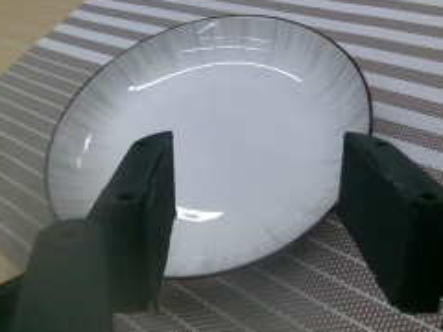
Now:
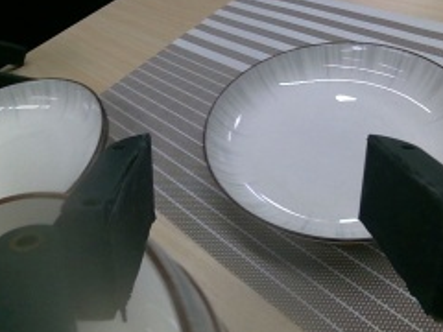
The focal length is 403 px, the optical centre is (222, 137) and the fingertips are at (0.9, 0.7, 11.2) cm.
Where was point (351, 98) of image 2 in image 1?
[230, 83]
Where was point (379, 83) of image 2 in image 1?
[257, 62]
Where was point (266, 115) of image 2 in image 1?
[133, 118]
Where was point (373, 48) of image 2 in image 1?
[245, 21]
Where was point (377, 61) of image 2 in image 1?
[250, 36]
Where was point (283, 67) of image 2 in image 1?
[147, 56]
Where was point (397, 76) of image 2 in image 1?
[275, 50]
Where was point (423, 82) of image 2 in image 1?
[302, 52]
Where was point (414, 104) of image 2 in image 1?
[296, 80]
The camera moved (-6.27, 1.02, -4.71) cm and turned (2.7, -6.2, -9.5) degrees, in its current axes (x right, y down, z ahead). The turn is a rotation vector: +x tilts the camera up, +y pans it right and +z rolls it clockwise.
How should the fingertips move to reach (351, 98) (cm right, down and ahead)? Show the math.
Same point in image 1: (230, 83)
Lens distortion: small
Corrected for the turn = (230, 83) rotated by (-2.7, 6.2, 9.5) degrees = (281, 107)
Disparity in x = 281 - 351 = -70 px
Pixels from centre = 281 - 222 = 59 px
Depth = (focal length × move right - pixels from centre × move ahead) / disparity = (403 × (-6.27) - 59 × (-4.71)) / (-70) = (-2526.81 - (-277.89)) / (-70) = -2248.92 / (-70) = 32.1 cm
Right of the camera = (x - centre x) × depth / focal length = (351 - 222) × 32.1 / 403 = 10.3 cm
Down from the camera = (y - centre y) × depth / focal length = (98 - 137) × 32.1 / 403 = -3.1 cm
Offset = (right, down, depth) - fingertips = (10.3, -3.1, 32.1) - (0.9, 0.7, 11.2) = (9.4, -3.8, 20.9) cm
Would the fingertips close on that exact spot? no
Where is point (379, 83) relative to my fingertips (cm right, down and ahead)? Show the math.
Same point in image 1: (257, 62)
Lens distortion: small
Corrected for the turn = (257, 62) rotated by (-2.7, 6.2, 9.5) degrees = (311, 91)
Disparity in x = 311 - 379 = -68 px
Pixels from centre = 311 - 222 = 89 px
Depth = (focal length × move right - pixels from centre × move ahead) / disparity = (403 × (-6.27) - 89 × (-4.71)) / (-68) = (-2526.81 - (-419.19)) / (-68) = -2107.62 / (-68) = 31.0 cm
Right of the camera = (x - centre x) × depth / focal length = (379 - 222) × 31.0 / 403 = 12.1 cm
Down from the camera = (y - centre y) × depth / focal length = (83 - 137) × 31.0 / 403 = -4.2 cm
Offset = (right, down, depth) - fingertips = (12.1, -4.2, 31.0) - (0.9, 0.7, 11.2) = (11.2, -4.9, 19.8) cm
Would the fingertips close on that exact spot? no
